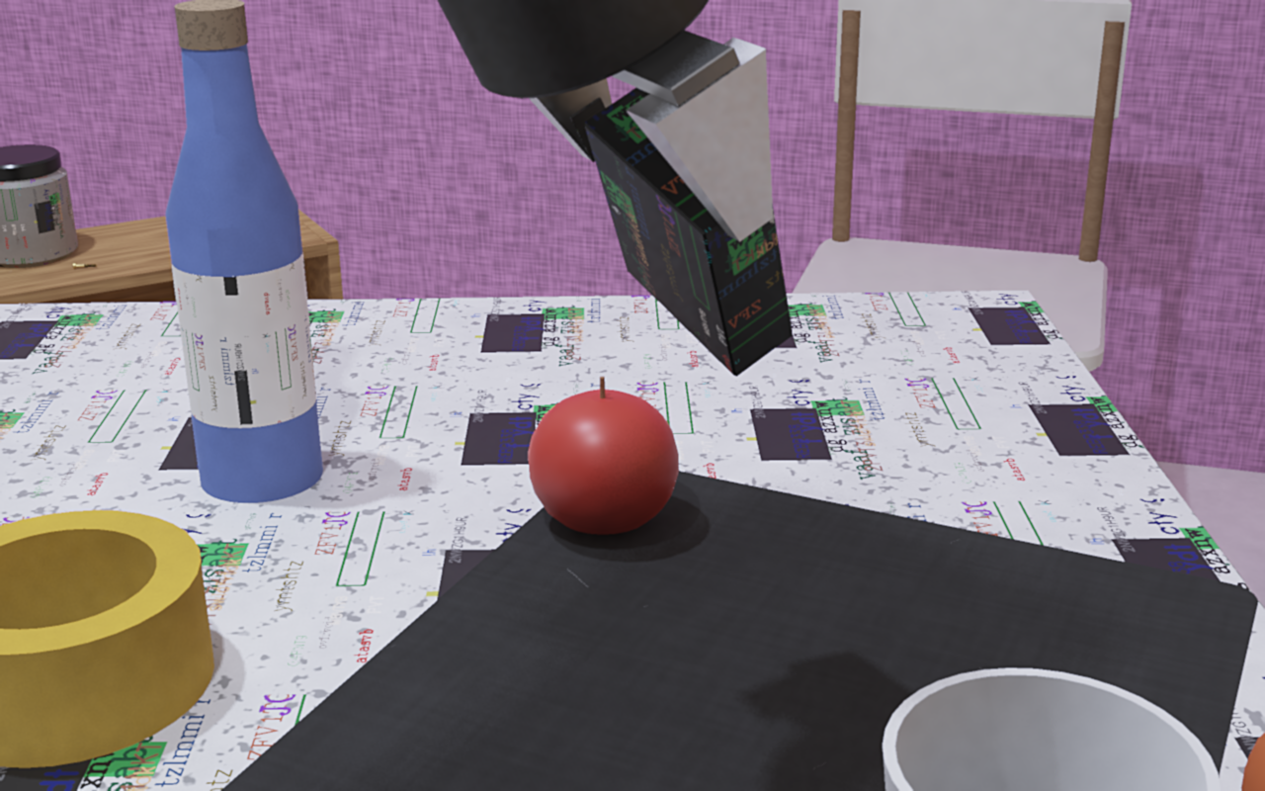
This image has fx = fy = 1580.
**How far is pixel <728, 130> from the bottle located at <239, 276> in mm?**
333 millimeters

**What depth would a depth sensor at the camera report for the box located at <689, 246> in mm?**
502 millimeters

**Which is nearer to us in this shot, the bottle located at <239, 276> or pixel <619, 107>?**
pixel <619, 107>

